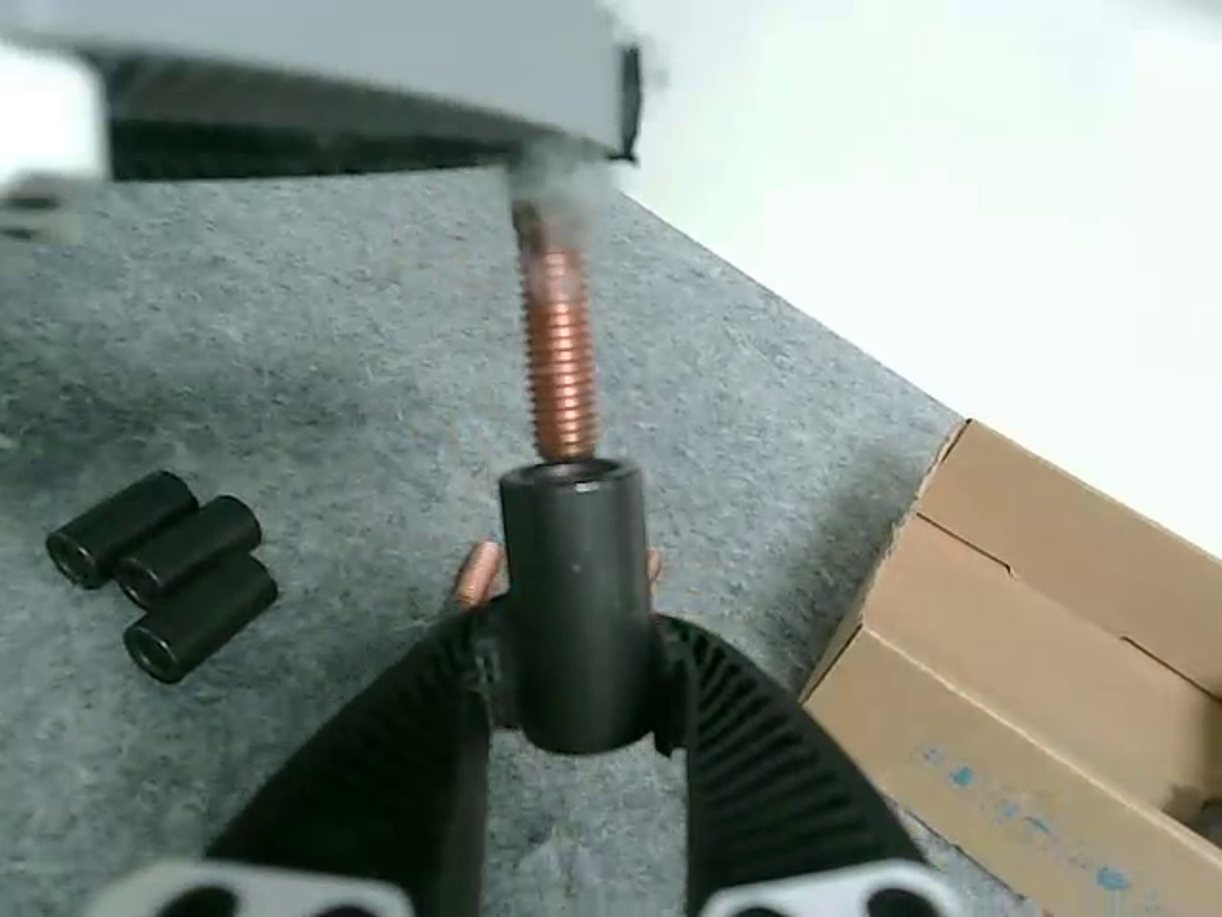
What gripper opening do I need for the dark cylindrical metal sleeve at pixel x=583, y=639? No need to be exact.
19 millimetres.
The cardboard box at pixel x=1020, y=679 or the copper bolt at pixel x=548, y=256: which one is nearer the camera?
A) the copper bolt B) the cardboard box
A
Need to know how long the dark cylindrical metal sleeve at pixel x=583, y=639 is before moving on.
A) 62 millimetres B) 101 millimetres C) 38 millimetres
C
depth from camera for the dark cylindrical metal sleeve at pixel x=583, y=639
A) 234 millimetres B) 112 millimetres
B
